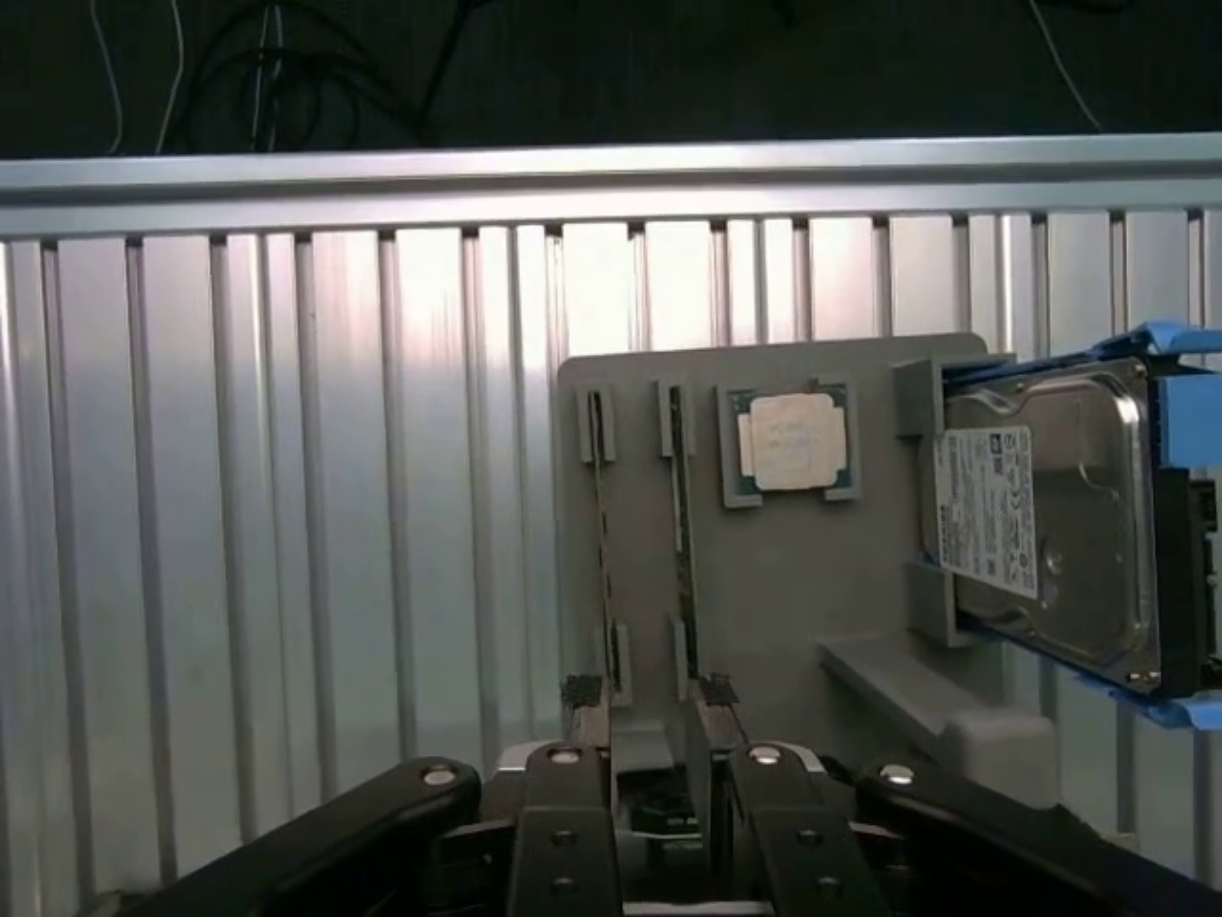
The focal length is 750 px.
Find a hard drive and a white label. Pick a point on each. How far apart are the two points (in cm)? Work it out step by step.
Hard drive: pixel (1072, 533), depth ≈ 24.3 cm
White label: pixel (982, 467), depth ≈ 29.5 cm
Gap in the image plane ≈ 2.2 cm
Depth gap = 29.5 - 24.3 = 5.2 cm
Total distance = sqrt(gap in the image plane^2 + depth gap^2) = sqrt(2.2^2 + 5.2^2) = 5.6 cm
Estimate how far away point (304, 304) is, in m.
0.36
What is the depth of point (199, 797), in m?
0.36
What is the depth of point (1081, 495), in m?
0.24
